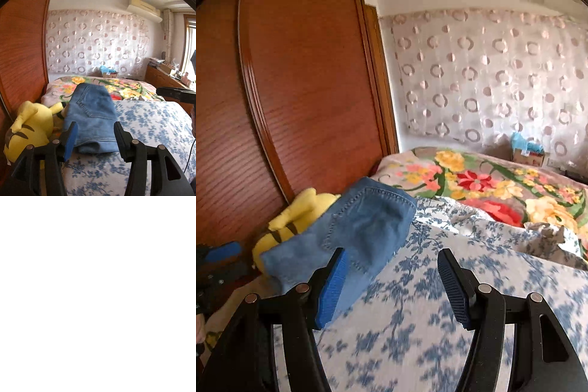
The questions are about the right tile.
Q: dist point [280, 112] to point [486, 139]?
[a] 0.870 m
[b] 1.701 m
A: b
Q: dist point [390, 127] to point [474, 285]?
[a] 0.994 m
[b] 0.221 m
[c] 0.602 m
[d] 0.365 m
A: a
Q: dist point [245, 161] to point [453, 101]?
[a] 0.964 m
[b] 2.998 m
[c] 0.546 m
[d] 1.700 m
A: d
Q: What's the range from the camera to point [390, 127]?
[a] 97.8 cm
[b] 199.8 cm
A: a
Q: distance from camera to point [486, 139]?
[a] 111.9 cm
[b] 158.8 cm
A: b
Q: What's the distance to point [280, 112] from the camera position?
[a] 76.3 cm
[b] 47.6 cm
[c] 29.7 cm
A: b
